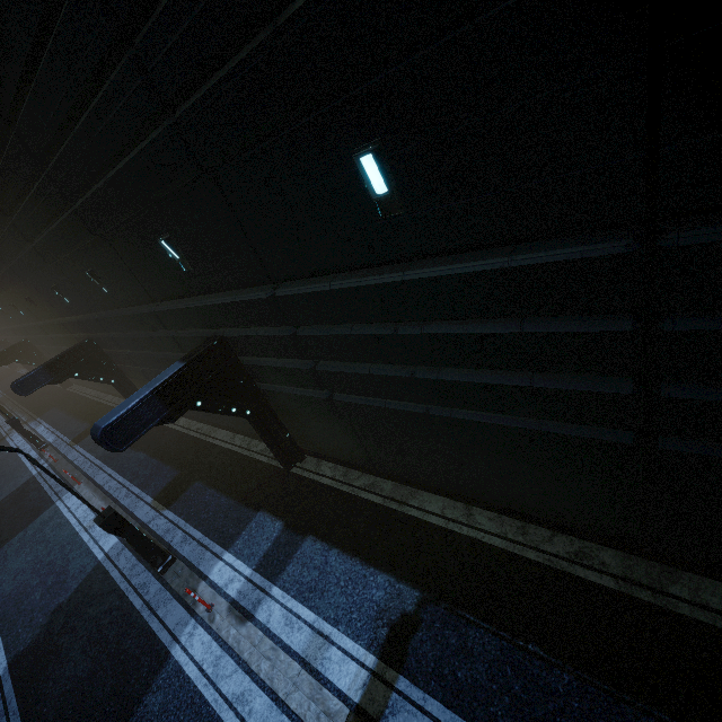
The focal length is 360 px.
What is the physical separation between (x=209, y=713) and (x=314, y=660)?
88.7 inches

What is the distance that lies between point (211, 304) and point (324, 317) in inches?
143

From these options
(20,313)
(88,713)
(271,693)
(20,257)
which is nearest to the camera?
(271,693)

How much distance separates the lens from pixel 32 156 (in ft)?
29.6

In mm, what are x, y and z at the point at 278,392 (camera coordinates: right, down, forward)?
(-2297, 859, 10000)

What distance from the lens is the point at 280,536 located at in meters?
9.79

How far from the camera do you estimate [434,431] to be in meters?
7.23

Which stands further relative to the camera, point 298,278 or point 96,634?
point 96,634

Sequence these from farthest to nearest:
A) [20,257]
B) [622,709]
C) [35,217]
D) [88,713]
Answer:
[20,257] > [35,217] > [88,713] > [622,709]

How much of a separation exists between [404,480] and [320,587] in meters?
3.22

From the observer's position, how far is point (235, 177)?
239 inches

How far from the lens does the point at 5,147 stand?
387 inches

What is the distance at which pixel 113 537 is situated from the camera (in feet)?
41.1

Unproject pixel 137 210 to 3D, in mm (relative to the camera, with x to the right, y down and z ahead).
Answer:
(-5021, -3377, 8094)

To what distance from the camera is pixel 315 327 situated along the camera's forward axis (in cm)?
738

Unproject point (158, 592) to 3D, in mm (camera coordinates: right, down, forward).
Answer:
(-5522, 6322, 9844)

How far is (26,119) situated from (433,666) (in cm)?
1389

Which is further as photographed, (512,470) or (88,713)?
(88,713)

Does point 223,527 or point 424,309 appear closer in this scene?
point 424,309

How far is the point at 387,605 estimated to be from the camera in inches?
290

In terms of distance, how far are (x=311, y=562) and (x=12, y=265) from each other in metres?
19.3

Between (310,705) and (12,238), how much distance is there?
60.6ft

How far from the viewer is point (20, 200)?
37.7ft
